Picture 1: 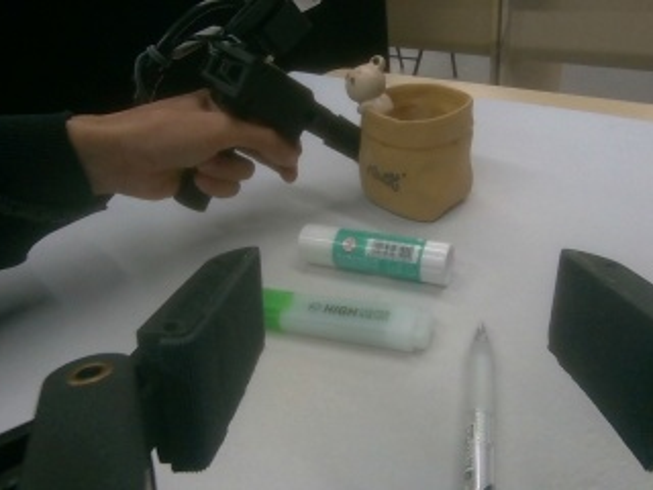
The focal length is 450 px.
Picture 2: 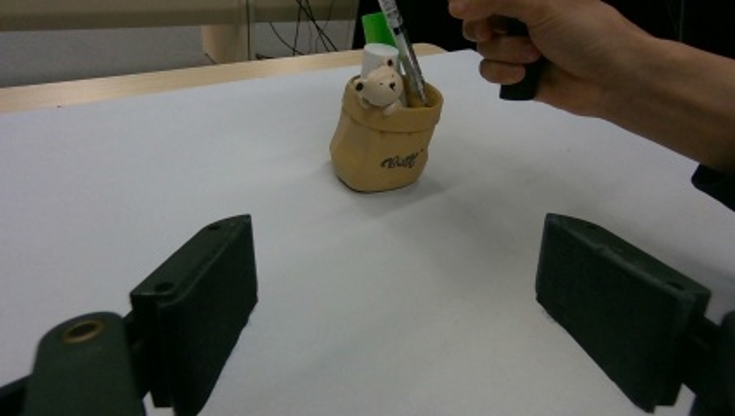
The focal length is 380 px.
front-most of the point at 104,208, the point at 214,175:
The point at 104,208
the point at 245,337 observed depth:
8.1 inches
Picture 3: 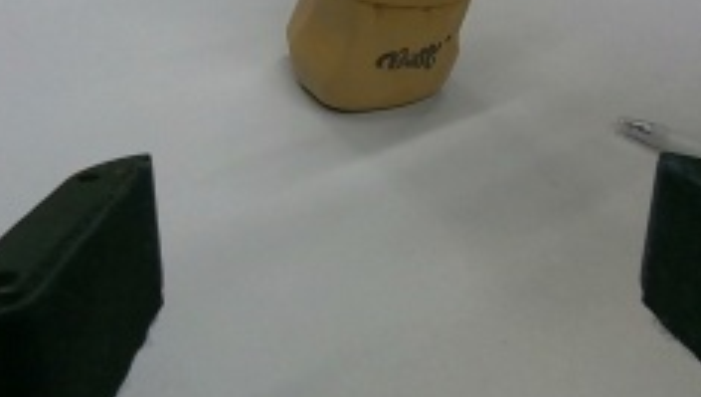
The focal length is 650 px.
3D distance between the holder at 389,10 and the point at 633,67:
7.5 inches
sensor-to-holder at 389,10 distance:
10.7 inches
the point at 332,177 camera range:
11.0 inches
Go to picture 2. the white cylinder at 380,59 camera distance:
10.2 inches
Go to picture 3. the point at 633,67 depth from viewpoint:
15.1 inches
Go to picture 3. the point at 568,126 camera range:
13.1 inches
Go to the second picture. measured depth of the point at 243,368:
7.6 inches
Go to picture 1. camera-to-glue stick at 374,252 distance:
10.4 inches
